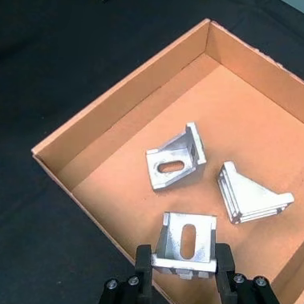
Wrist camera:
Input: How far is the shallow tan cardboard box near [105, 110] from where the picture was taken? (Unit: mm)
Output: Estimated at 260 millimeters.
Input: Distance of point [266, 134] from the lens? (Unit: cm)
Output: Estimated at 28.0 centimeters.
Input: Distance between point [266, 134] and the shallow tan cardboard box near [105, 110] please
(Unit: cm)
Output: Looks like 14.4 centimeters.
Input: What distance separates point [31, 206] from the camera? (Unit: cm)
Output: The depth is 25.3 centimeters.
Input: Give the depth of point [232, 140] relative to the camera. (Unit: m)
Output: 0.278 meters, roughly.
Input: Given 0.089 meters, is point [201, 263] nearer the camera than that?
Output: Nope
